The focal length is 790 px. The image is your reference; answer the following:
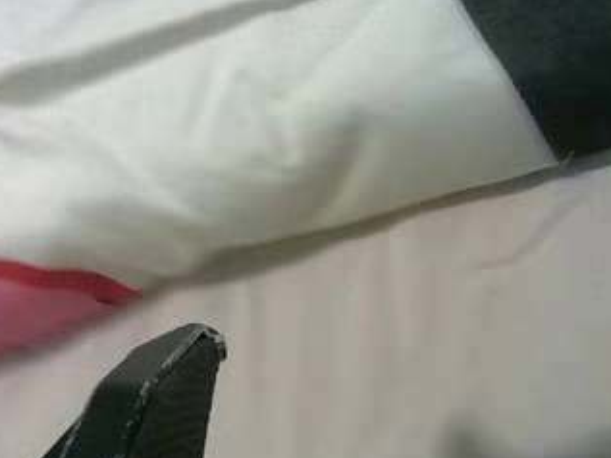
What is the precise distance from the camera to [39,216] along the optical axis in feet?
0.545

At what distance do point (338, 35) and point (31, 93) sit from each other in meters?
0.061

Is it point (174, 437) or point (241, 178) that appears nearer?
point (174, 437)

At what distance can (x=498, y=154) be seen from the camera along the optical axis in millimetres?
159

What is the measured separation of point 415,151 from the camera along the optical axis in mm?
156

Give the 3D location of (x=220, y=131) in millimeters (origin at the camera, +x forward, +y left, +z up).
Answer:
(155, 16, 18)

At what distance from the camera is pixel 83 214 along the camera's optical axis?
16.6 cm

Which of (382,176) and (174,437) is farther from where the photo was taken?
(382,176)

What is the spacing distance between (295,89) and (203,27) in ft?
0.068

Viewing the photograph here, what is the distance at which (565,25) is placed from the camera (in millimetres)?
143

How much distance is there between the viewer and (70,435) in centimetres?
8.3

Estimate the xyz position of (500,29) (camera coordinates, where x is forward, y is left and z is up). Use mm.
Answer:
(144, -36, 37)

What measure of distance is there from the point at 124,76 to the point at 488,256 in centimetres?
8.0

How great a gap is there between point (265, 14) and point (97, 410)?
88 millimetres

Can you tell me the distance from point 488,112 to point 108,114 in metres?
0.073

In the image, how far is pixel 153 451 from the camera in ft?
0.273

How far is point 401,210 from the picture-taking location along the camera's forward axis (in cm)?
17.3

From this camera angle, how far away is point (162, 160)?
0.159 meters

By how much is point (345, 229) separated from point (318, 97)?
3.9 centimetres

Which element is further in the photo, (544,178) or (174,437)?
(544,178)

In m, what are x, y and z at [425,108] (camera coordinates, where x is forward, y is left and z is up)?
(0.149, -0.023, 0.023)
